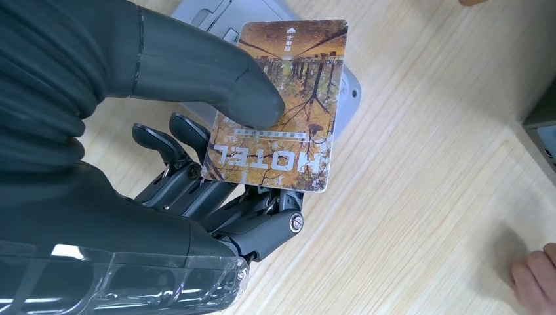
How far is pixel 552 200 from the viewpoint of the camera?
30.1 cm

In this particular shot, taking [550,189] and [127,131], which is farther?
[550,189]

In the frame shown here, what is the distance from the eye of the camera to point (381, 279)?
270mm

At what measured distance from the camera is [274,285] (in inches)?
9.47

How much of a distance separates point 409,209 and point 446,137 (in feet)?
0.24

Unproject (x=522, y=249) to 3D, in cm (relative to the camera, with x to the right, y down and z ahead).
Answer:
(27.0, 9.7, 30.8)

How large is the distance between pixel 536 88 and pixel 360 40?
0.601 feet

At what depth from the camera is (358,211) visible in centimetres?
24.7

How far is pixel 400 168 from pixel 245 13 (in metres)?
0.18

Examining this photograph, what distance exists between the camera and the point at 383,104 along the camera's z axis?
23.4 cm

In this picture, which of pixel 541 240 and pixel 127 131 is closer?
pixel 127 131

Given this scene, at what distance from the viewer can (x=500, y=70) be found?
0.25 metres

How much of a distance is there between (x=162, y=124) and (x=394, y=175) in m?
0.19

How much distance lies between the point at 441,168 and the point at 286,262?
0.17 m

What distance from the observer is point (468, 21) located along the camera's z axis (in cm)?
23.1

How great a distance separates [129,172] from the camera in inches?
7.64

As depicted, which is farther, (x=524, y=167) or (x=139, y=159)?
(x=524, y=167)

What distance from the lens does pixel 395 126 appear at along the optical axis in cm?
24.0

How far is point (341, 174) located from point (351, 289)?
112 mm

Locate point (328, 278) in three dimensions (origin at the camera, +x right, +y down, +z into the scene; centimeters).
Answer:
(4.6, 10.6, 25.3)

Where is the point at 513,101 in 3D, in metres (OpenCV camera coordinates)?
(0.218, -0.055, 0.258)
